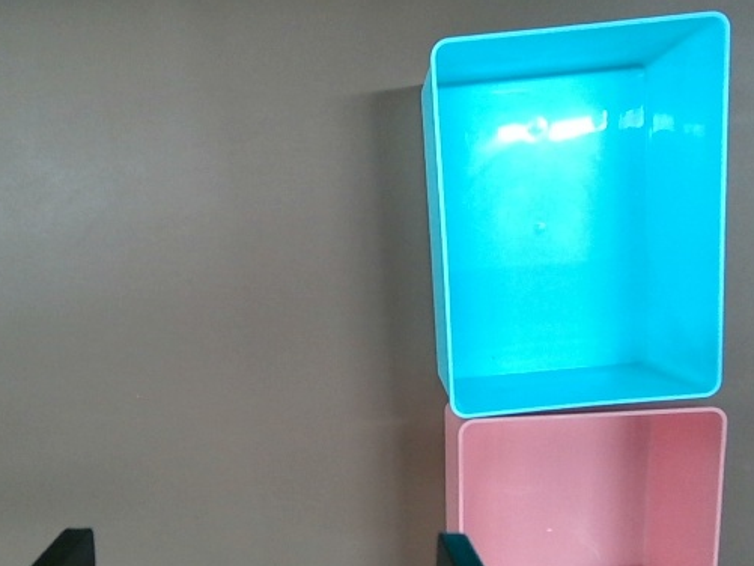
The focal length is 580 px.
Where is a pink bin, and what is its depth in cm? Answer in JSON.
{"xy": [587, 512], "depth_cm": 63.6}
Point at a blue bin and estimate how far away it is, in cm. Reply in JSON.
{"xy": [578, 139], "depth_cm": 57.6}
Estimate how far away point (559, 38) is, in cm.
48.3
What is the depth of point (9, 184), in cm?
58.9
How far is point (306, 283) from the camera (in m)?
0.601
